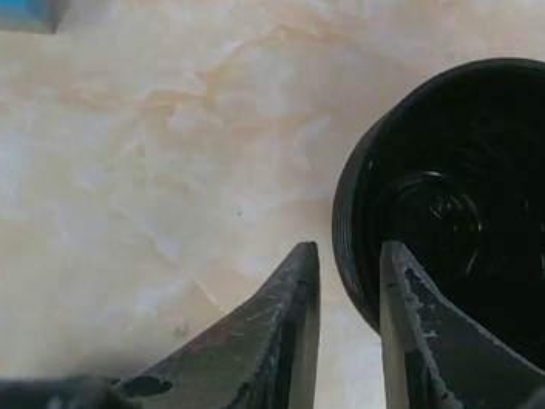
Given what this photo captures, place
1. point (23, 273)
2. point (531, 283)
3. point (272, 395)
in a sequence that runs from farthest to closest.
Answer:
point (23, 273)
point (531, 283)
point (272, 395)

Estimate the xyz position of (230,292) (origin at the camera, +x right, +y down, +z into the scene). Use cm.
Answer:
(-1.7, 3.7, 29.4)

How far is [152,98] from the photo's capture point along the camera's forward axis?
29.5 centimetres

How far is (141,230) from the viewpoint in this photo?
0.294m

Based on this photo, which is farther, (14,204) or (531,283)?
(14,204)

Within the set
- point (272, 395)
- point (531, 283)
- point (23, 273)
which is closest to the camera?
point (272, 395)

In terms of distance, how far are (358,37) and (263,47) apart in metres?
0.044

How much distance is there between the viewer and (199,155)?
295 mm

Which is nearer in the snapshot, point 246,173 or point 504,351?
point 504,351

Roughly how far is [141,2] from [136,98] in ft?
0.138

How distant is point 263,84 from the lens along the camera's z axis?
0.297 metres

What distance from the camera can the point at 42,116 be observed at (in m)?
0.293

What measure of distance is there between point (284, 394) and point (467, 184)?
196mm

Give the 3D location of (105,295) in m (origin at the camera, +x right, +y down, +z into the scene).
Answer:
(-0.068, 0.037, 0.293)

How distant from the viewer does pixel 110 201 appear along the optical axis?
294mm

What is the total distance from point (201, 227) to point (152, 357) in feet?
0.188

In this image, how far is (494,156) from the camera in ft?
0.757

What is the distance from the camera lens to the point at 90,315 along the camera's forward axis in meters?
0.292

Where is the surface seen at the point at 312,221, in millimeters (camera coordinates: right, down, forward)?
(18, 7, 296)

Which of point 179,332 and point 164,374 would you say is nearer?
point 164,374

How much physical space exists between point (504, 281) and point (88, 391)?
0.219m

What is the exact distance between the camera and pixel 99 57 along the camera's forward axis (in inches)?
11.61

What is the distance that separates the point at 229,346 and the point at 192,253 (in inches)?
8.11
